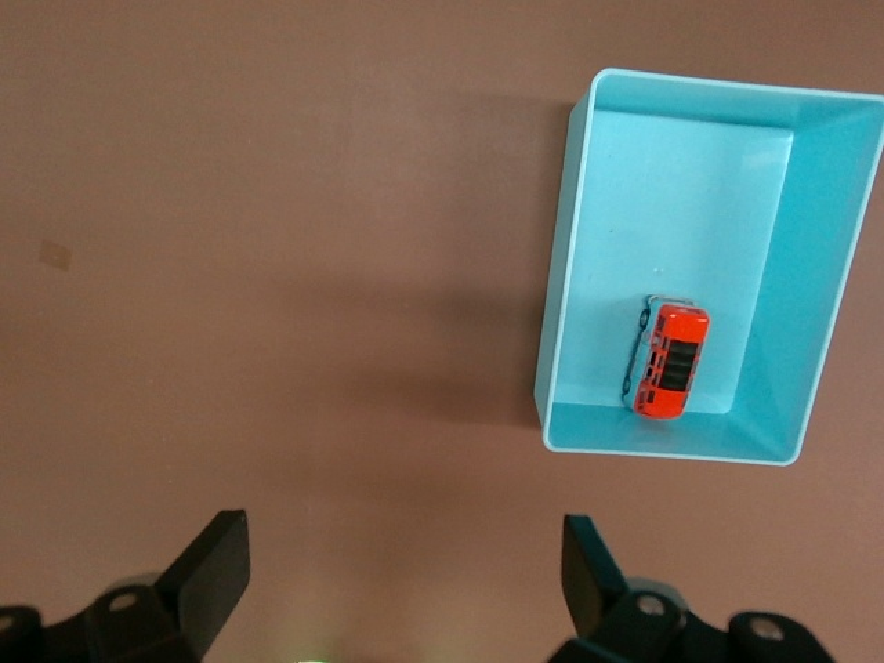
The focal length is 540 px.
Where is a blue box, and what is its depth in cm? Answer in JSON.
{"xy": [713, 192], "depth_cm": 52.7}
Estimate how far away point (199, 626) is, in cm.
12.0
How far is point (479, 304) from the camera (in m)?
0.550
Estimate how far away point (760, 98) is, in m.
0.438
